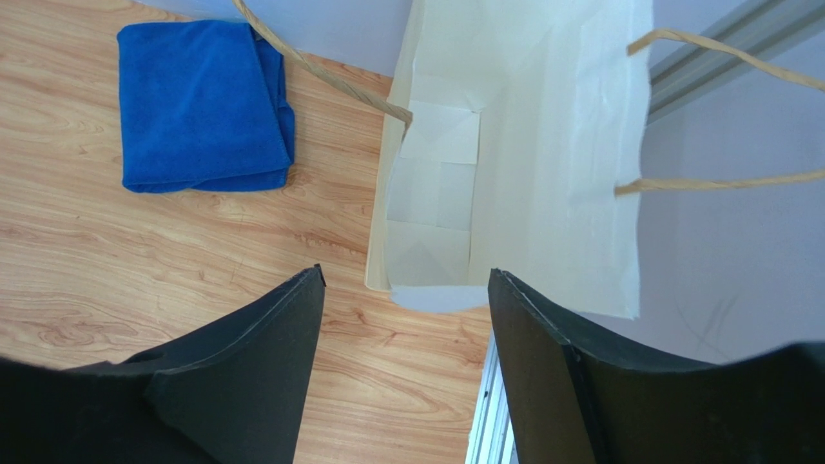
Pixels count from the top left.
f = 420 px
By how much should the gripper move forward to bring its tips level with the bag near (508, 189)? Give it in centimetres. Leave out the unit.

16.8

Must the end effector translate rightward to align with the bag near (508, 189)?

yes

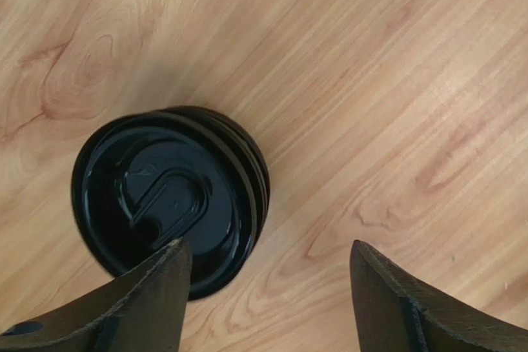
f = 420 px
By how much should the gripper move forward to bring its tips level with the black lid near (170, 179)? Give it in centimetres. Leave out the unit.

6.2

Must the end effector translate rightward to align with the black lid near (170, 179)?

no

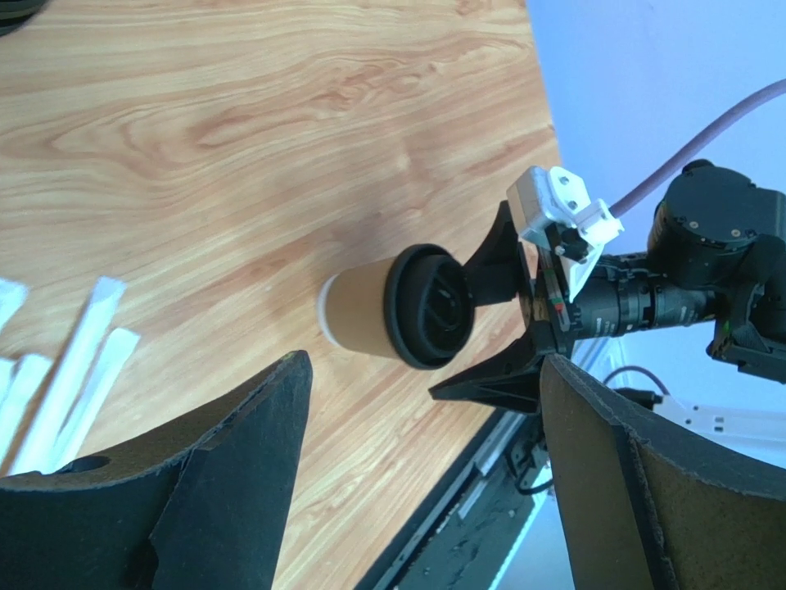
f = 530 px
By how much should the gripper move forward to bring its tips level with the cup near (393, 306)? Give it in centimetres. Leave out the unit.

14.0

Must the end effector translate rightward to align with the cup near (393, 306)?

no

